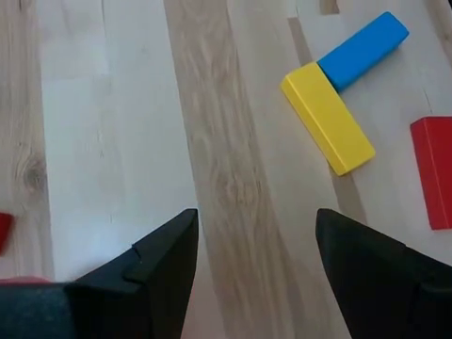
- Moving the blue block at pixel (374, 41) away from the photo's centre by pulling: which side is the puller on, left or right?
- Right
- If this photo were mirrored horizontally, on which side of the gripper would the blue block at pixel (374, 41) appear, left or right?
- Left
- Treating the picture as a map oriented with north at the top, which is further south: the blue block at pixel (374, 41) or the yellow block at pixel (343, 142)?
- The yellow block
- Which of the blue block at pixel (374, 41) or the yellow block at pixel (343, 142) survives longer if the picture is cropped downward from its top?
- The yellow block
